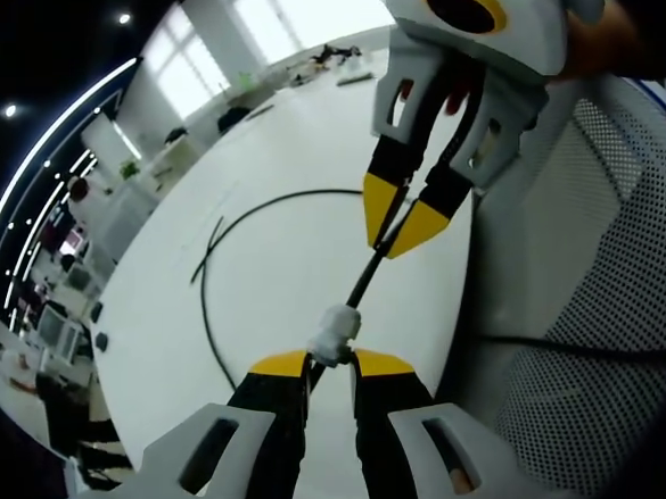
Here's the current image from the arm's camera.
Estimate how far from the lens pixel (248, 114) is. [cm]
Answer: Roughly 133.8 cm.
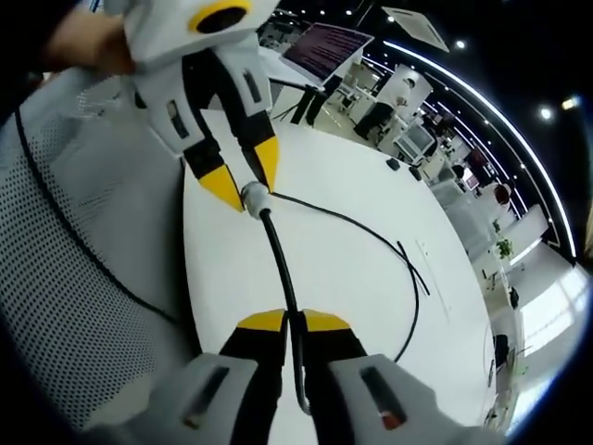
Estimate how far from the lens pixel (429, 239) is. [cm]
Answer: Roughly 56.2 cm.
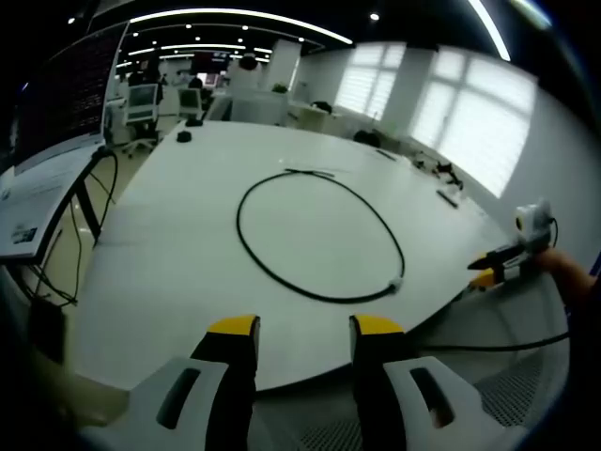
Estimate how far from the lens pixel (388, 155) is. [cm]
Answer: Roughly 130.3 cm.
